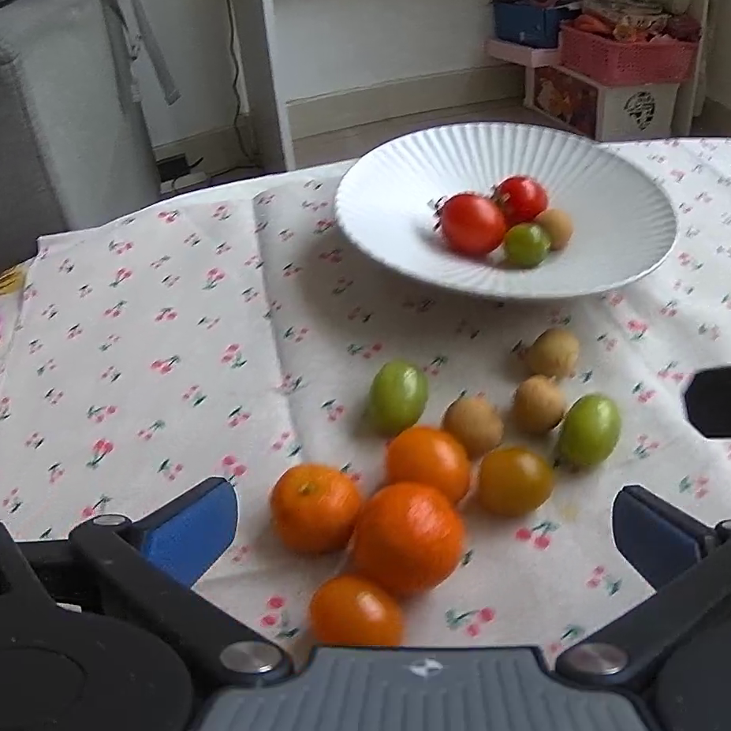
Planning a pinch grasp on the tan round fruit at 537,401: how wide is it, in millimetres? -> 26 millimetres
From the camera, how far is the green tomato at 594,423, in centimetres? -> 24.8 centimetres
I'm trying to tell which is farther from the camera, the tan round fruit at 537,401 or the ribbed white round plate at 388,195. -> the ribbed white round plate
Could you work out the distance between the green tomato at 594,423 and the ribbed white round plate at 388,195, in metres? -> 0.208 metres
